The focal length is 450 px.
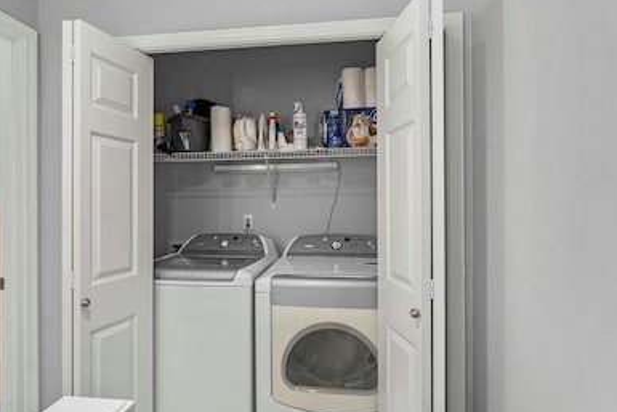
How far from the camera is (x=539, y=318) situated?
1.23m

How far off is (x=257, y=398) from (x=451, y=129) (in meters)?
1.52

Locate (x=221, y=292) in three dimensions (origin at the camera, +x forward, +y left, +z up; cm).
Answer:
(216, 42, -42)

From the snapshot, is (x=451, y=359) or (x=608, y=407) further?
(x=451, y=359)

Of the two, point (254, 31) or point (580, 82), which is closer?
point (580, 82)

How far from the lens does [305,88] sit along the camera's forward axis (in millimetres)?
2892

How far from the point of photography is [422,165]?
1.52 metres

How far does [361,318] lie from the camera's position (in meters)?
2.05

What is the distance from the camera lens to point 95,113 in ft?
6.04

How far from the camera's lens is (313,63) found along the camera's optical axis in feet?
9.50

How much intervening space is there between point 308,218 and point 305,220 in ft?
0.08

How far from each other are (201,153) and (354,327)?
1.31m

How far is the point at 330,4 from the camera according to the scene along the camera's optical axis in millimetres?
2051

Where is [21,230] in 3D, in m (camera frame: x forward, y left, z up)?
(2.14, 1.40, -0.12)

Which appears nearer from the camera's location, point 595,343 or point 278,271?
point 595,343

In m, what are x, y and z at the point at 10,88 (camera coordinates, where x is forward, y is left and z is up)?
(2.12, 1.42, 0.56)

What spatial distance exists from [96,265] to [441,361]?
139 centimetres

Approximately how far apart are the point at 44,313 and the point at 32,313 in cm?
5

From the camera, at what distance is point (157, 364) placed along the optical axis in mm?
2191

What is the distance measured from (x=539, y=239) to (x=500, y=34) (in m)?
0.74

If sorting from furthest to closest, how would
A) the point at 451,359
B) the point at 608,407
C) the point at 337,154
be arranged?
the point at 337,154 > the point at 451,359 > the point at 608,407

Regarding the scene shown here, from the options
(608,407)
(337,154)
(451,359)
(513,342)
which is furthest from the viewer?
(337,154)

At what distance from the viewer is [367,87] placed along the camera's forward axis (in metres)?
2.39
